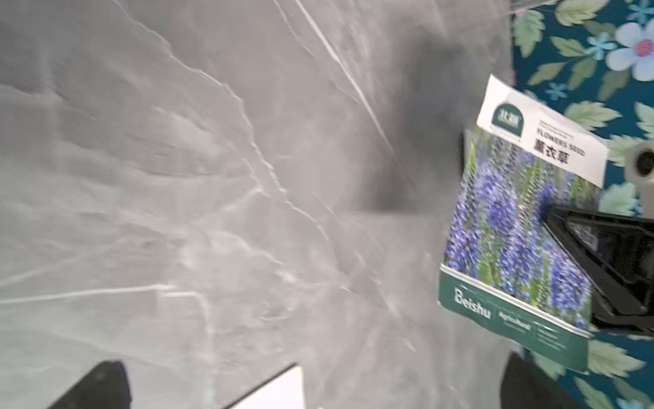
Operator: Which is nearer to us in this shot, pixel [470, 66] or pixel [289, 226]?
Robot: Pixel [289, 226].
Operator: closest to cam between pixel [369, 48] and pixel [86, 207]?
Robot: Pixel [86, 207].
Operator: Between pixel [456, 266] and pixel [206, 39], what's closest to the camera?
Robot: Pixel [206, 39].
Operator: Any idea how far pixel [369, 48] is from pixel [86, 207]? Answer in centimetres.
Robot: Around 24.9 cm.
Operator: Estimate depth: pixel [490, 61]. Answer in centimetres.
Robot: Around 57.1 cm.
